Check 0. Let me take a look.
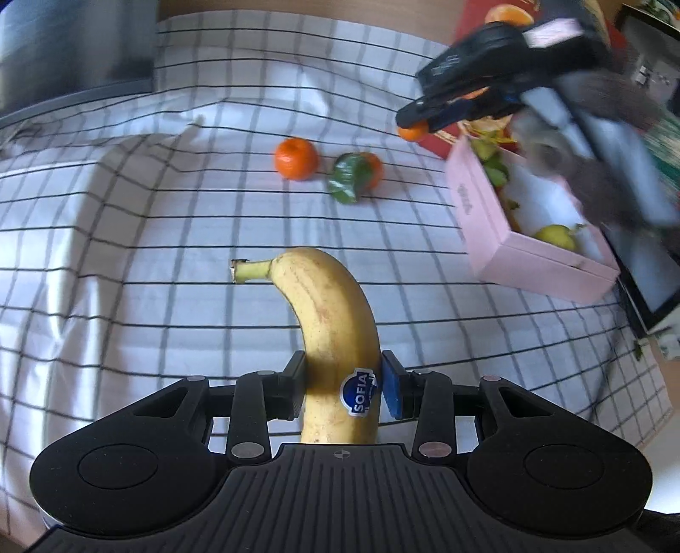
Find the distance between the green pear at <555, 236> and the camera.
288 mm
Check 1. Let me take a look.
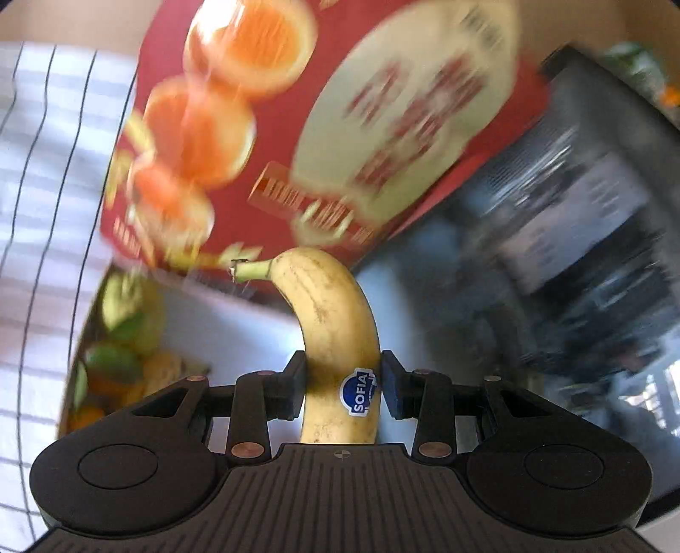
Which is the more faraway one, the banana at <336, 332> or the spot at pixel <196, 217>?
The spot at pixel <196, 217>
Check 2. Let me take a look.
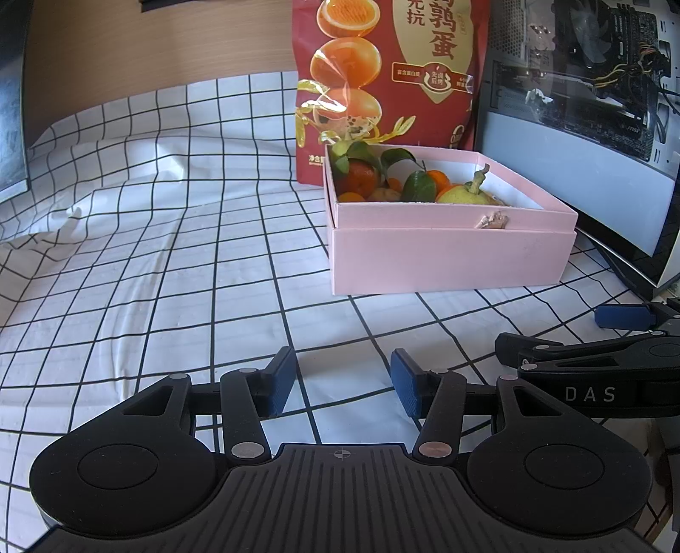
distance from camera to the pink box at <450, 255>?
207 mm
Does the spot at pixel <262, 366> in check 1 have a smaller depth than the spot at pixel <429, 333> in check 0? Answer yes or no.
No
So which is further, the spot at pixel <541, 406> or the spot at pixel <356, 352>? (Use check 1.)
The spot at pixel <356, 352>
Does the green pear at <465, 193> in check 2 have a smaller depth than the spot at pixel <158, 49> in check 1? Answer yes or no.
No
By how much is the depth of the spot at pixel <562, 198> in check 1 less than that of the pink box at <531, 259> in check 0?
56 mm
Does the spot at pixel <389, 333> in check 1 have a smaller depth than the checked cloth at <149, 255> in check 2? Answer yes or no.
No
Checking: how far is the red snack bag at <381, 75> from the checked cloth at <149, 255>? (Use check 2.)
327 mm
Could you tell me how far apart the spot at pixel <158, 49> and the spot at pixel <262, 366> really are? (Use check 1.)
289 mm
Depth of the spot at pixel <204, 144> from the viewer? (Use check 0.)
339 mm
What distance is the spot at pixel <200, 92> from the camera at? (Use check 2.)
365 mm
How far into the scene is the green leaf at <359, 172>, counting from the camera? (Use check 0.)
304 mm
